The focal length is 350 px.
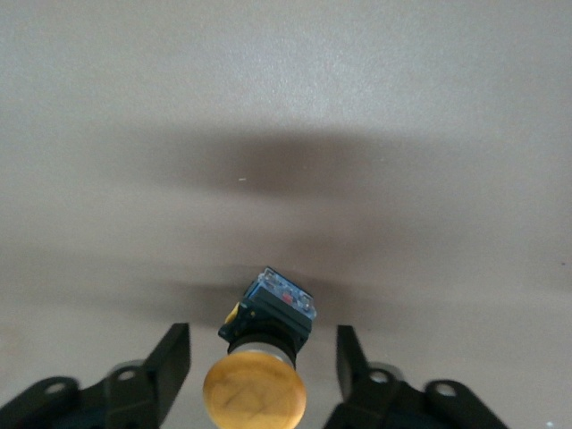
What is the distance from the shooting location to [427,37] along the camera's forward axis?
16.1cm

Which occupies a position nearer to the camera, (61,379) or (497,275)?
(61,379)

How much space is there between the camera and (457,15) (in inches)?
6.21

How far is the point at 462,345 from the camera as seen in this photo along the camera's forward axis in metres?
0.20

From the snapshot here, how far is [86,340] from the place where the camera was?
218 millimetres

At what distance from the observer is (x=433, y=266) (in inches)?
7.50

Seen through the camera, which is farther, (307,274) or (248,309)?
(307,274)

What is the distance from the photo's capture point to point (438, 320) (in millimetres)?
199

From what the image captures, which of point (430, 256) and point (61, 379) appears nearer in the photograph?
point (61, 379)

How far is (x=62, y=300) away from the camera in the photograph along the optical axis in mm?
211

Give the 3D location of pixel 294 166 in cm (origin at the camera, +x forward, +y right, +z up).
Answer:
(18.0, 0.3, 2.6)

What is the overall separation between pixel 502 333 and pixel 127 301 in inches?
8.77

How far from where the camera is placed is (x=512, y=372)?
0.674 feet

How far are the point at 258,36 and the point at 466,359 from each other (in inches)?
8.42

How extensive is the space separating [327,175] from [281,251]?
0.162ft

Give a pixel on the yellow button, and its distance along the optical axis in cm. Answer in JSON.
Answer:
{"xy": [255, 390], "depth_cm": 12.4}

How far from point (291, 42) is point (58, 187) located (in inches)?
5.86

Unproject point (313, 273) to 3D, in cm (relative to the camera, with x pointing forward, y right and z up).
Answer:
(19.6, 1.4, -3.2)
